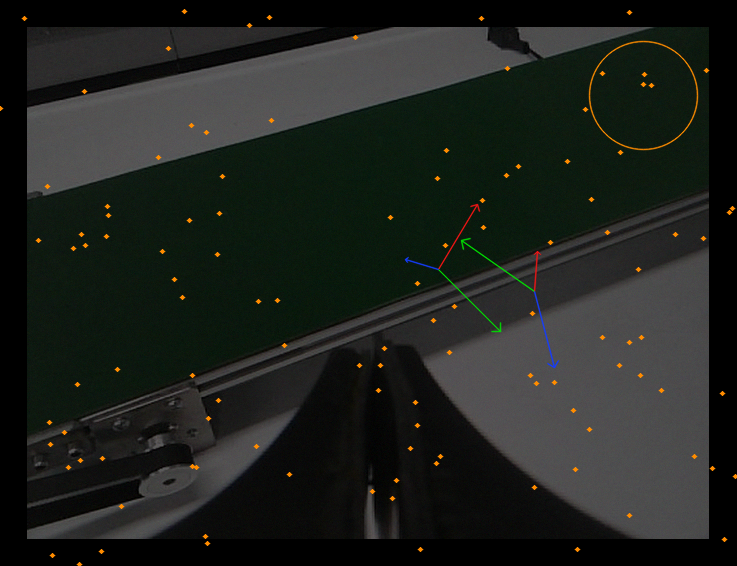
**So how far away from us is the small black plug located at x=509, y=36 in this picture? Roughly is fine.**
56 cm

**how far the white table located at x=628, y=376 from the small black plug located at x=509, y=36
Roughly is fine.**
33 cm

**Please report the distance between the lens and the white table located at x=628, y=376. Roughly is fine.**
38 cm

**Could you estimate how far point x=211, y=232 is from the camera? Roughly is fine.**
36 cm

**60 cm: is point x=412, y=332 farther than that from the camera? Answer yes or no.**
no

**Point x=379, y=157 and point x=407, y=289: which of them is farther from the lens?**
point x=379, y=157

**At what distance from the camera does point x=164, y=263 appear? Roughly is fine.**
34 cm

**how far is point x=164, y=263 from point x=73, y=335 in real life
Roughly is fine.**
6 cm

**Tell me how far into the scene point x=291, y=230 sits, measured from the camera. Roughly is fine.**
36 cm

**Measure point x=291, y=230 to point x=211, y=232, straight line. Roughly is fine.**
4 cm

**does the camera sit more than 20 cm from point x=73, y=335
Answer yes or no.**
yes

